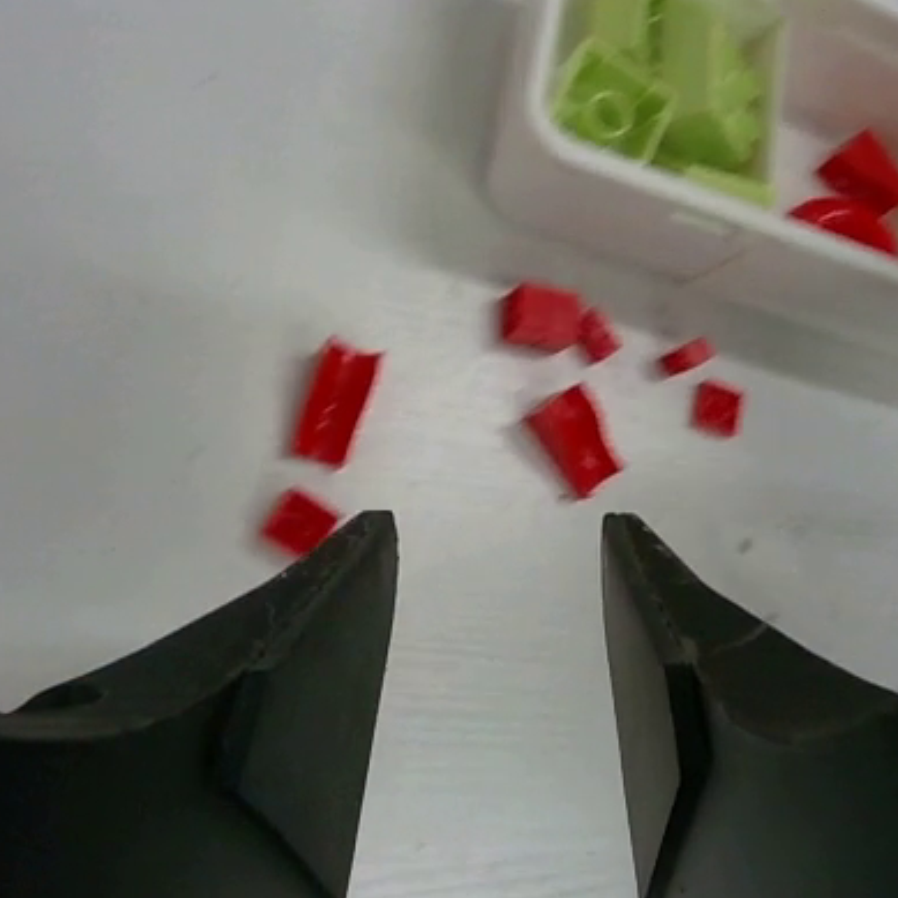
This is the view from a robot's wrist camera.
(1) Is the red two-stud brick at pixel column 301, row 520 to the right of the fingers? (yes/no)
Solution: No
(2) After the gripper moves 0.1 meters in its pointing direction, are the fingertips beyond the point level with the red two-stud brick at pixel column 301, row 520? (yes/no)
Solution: Yes
